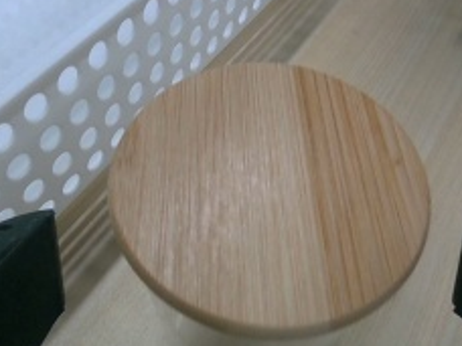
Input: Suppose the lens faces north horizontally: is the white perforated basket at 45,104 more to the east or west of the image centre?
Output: West.
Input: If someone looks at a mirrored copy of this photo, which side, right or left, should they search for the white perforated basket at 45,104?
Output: Right.
